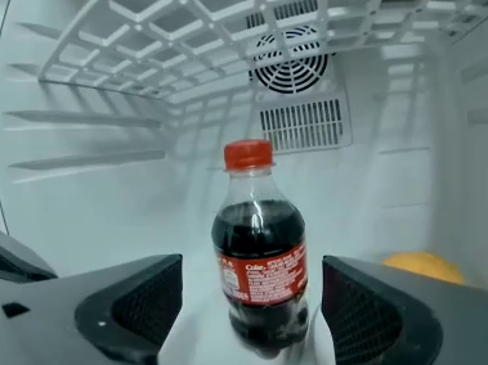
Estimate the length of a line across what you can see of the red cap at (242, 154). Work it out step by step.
Real span ≈ 2.7 cm
Endpoints: (224, 157), (271, 151)
Span in pixels = sqrt((271 - 224)^2 + (157 - 151)^2) = 47 px
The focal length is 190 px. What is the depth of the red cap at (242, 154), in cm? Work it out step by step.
Depth = focal length * real span / span in pixels = 190 * 2.7 / 47 = 10.9 cm
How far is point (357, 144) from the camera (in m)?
0.186
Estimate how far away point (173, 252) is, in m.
0.244
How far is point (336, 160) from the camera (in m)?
0.196
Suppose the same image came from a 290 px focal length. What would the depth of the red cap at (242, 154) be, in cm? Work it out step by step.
Depth = focal length * real span / span in pixels = 290 * 2.7 / 47 = 16.7 cm
